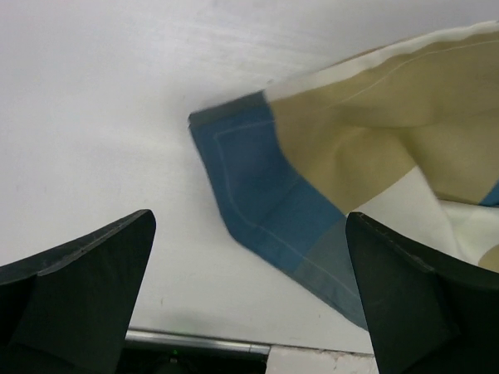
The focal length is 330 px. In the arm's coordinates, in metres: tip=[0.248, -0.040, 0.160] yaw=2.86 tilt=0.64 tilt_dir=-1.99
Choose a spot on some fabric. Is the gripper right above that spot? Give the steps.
Fabric: at (408, 133)
Spot straight below the gripper: (241, 161)
Offset right in the picture: about 0.134 m
Offset up in the picture: about 0.025 m
Picture right, in the arm's axes = (cos(yaw), sin(yaw)) = (cos(2.86), sin(2.86)) = (-0.961, 0.278)
Picture up, in the arm's axes = (-sin(yaw), cos(yaw)) = (-0.278, -0.961)
Move = offset right * picture right + offset up * picture up = 0.134 * (-0.961, 0.278) + 0.025 * (-0.278, -0.961) = (-0.136, 0.013) m
New position = tip + move = (0.248, -0.040) + (-0.136, 0.013) = (0.112, -0.027) m
Distance to move = sqrt((-0.136)^2 + 0.013^2) = 0.137 m
Lined up (within 0.02 m)? 0.137 >= 0.02, so no
